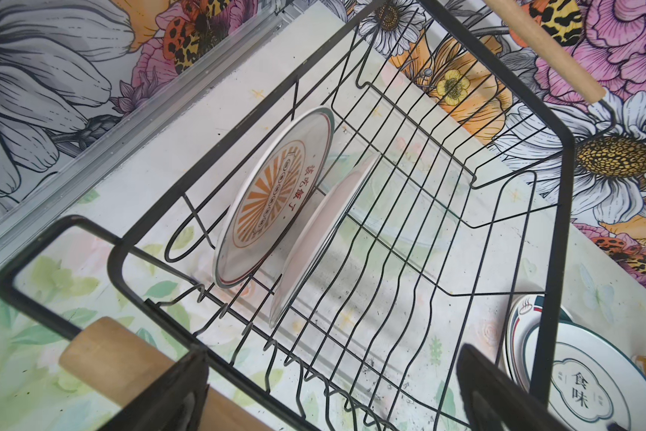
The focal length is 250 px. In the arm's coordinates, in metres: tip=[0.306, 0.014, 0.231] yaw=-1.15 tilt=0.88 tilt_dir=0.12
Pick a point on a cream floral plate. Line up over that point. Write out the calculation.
Cream floral plate: at (279, 185)
Where the gripper would land: (266, 334)
Error right in the image ~ -0.009 m (measured parallel to the ground, though from here the point appears right of the landing spot)
Error up in the image ~ 0.129 m
Image right, in the arm's axes = (cos(yaw), sin(yaw)) = (cos(-1.15), sin(-1.15)) = (0.408, -0.913)
Image up, in the arm's axes = (-sin(yaw), cos(yaw)) = (0.913, 0.408)
Move = error right * image right + error up * image up = -0.009 * (0.408, -0.913) + 0.129 * (0.913, 0.408) = (0.114, 0.061) m
Goal = tip + move = (0.306, 0.014) + (0.114, 0.061) = (0.420, 0.075) m
Length of the move = sqrt(0.114**2 + 0.061**2) = 0.129 m
Lined up before the move (within 0.02 m)? 0.129 >= 0.02, so no
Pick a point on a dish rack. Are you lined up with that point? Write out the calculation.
Dish rack: at (422, 174)
Where the gripper would land: (266, 334)
Error right in the image ~ 0.240 m
Error up in the image ~ 0.233 m
Image right, in the arm's axes = (cos(yaw), sin(yaw)) = (cos(-1.15), sin(-1.15)) = (0.408, -0.913)
Image up, in the arm's axes = (-sin(yaw), cos(yaw)) = (0.913, 0.408)
Move = error right * image right + error up * image up = 0.240 * (0.408, -0.913) + 0.233 * (0.913, 0.408) = (0.311, -0.124) m
Goal = tip + move = (0.306, 0.014) + (0.311, -0.124) = (0.617, -0.110) m
Length of the move = sqrt(0.311**2 + (-0.124)**2) = 0.335 m
Lined up (within 0.02 m)? 0.335 >= 0.02, so no
